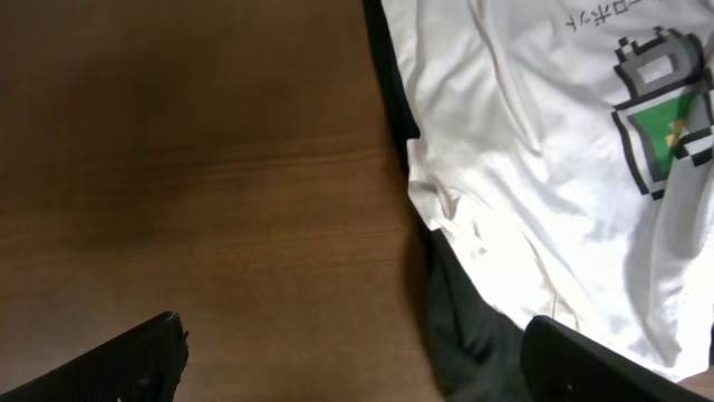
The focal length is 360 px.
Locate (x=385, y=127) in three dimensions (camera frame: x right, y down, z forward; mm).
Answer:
(31, -71, 355)

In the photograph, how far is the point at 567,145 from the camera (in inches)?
11.60

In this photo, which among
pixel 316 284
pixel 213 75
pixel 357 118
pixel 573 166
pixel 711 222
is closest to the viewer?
pixel 711 222

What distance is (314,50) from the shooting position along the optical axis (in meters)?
0.381

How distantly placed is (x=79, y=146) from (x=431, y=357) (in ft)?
1.413

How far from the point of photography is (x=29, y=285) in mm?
379

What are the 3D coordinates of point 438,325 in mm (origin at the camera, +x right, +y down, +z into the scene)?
(67, 99, 285)

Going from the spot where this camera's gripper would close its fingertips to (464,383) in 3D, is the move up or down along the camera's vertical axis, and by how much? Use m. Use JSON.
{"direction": "down", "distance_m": 0.107}

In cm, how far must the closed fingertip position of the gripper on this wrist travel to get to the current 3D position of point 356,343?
24.8

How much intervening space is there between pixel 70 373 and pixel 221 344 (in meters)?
0.309

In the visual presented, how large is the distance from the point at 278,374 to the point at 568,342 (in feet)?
1.004

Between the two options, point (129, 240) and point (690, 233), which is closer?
point (690, 233)

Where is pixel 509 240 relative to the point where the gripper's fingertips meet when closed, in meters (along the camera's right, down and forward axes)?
(0.114, -0.005, 0.171)

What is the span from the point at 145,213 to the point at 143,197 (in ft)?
0.060

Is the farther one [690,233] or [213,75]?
[213,75]

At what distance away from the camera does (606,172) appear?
0.287m

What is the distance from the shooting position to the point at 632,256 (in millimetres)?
274

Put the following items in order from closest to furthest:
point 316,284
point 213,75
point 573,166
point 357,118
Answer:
point 573,166 → point 316,284 → point 357,118 → point 213,75

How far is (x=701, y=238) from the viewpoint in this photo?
0.789ft

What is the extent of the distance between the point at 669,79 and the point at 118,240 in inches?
20.54

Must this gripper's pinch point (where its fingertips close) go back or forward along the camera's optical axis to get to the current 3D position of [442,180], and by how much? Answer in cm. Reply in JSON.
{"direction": "forward", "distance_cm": 17.4}

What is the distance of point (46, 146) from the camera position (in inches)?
15.99

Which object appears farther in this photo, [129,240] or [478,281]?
[129,240]

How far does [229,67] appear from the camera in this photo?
392mm

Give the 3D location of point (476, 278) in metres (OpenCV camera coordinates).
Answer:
(0.093, 0.059, 0.273)

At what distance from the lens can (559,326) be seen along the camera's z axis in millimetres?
83

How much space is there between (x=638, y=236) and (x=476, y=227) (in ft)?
0.421
